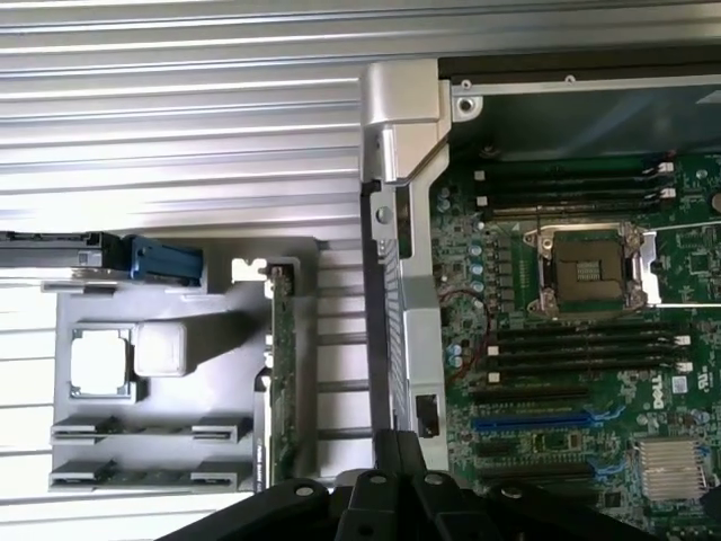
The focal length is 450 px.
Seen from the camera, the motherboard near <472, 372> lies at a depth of 14 inches.
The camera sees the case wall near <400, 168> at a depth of 8 inches.
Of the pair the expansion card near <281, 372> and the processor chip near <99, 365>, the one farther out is the processor chip.
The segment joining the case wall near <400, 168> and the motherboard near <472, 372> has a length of 8 inches.
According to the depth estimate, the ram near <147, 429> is 14 inches from the camera.
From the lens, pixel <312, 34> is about 15 inches away.
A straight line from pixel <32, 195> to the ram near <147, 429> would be 9 inches long.
